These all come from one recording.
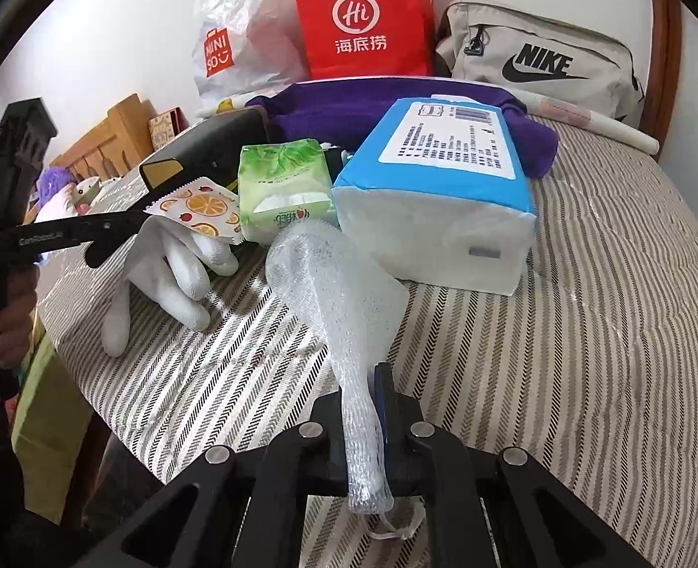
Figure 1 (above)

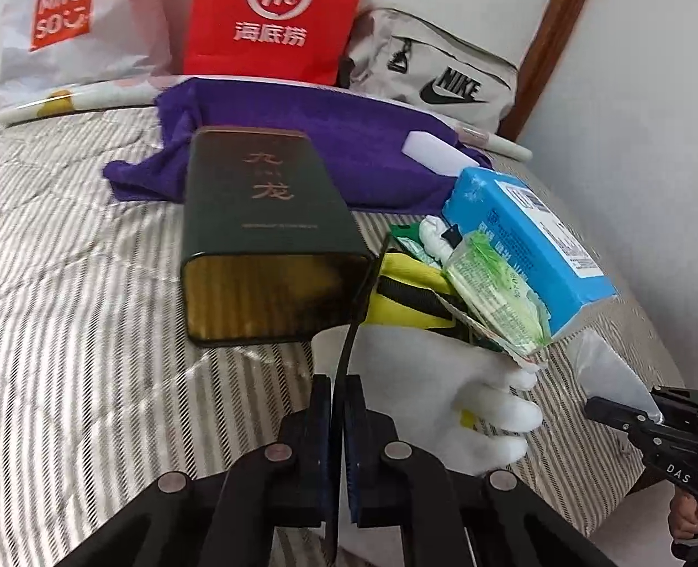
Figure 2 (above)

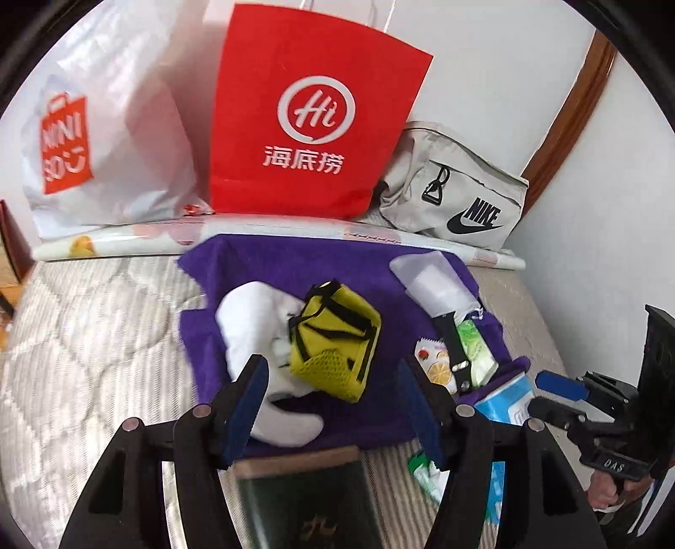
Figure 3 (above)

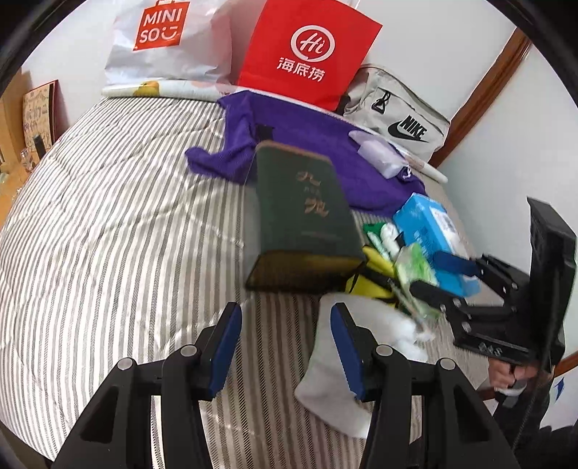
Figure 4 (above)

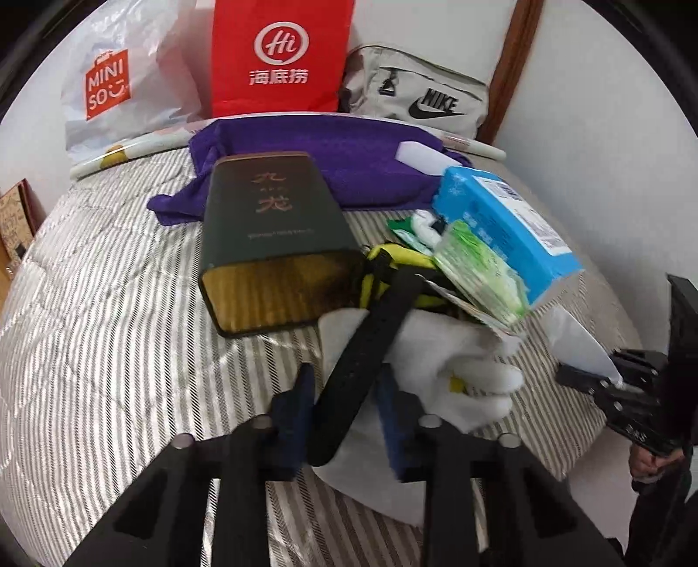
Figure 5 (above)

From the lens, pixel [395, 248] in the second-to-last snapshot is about 23.5 centimetres away.
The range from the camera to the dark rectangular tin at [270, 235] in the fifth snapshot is 11.7 centimetres.
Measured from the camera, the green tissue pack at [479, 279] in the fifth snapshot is 15.2 centimetres away.
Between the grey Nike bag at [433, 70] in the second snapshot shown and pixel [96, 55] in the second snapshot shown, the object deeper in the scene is the grey Nike bag at [433, 70] in the second snapshot shown.
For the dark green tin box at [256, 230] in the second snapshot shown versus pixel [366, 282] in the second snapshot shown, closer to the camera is the dark green tin box at [256, 230] in the second snapshot shown.
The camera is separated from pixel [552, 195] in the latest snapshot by 49.6 centimetres.
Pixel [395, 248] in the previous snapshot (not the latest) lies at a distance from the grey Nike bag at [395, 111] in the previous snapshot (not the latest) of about 38.7 centimetres.
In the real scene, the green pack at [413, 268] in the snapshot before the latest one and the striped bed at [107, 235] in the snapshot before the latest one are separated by 27.9 centimetres, point to point.
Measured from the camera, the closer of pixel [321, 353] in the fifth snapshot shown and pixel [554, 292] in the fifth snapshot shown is pixel [321, 353] in the fifth snapshot shown.
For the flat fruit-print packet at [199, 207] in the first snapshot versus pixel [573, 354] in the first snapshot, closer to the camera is pixel [573, 354] in the first snapshot.
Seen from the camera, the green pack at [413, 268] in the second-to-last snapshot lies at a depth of 18.7 centimetres.
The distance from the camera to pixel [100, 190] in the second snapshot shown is 20.3 centimetres.
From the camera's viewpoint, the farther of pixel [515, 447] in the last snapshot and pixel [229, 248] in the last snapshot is pixel [229, 248] in the last snapshot.
